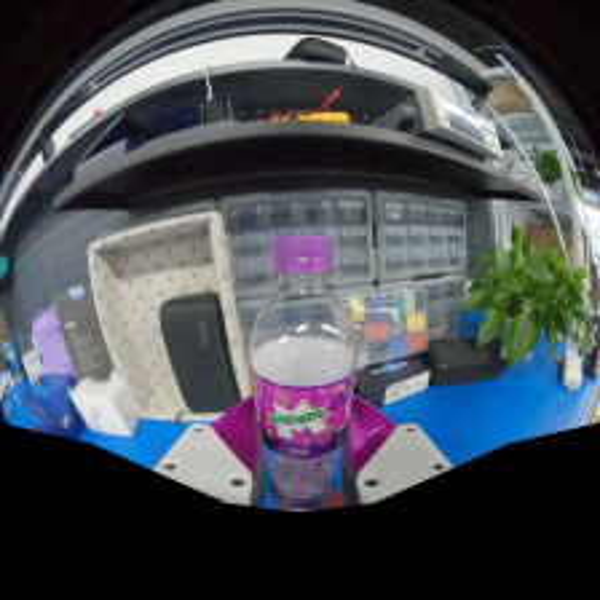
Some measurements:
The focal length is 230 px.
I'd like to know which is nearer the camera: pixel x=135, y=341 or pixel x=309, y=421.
pixel x=309, y=421

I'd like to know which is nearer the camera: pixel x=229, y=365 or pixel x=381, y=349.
pixel x=229, y=365

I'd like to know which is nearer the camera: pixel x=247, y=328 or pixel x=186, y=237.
pixel x=186, y=237

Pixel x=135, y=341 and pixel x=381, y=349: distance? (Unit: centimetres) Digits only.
49.1

